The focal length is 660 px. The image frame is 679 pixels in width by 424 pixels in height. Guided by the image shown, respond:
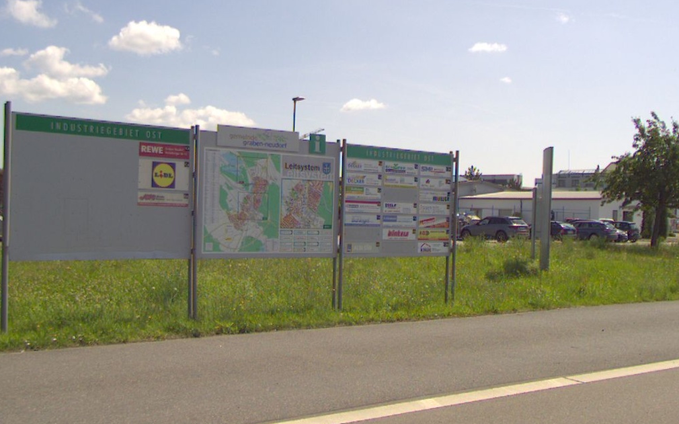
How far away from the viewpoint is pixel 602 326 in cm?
1032

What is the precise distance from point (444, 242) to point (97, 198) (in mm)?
6427

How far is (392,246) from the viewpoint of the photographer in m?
11.6

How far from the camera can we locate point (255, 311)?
9.56m

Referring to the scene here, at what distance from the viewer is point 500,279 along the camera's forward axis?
14661 millimetres

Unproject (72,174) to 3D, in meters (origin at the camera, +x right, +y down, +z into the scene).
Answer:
(-3.50, -0.47, 8.39)

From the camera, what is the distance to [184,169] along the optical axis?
9.34 m

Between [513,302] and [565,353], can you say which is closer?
[565,353]

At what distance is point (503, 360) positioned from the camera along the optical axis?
755 cm

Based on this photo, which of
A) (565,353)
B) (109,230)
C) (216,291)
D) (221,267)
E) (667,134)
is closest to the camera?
(565,353)

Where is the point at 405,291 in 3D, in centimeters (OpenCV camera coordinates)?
(110, 132, 1156)

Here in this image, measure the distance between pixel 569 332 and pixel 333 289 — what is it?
11.8 feet

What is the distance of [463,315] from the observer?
1097 cm

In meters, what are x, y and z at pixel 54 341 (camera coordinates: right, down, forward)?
(-3.40, 1.48, 7.57)

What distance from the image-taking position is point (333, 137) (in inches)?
427

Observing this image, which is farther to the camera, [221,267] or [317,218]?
[221,267]

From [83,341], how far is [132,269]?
4099 mm

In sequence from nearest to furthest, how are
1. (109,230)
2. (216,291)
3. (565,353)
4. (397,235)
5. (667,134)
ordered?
(565,353) → (109,230) → (216,291) → (397,235) → (667,134)

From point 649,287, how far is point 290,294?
365 inches

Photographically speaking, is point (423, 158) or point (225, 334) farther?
point (423, 158)

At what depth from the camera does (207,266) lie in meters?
12.0

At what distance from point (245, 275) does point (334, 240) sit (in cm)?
191

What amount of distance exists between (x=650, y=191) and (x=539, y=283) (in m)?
16.3
